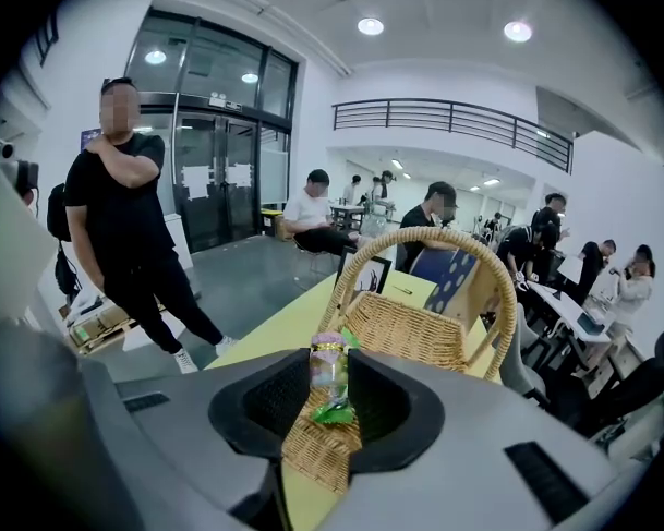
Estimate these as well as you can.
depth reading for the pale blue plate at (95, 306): Not visible
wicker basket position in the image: (423, 325)
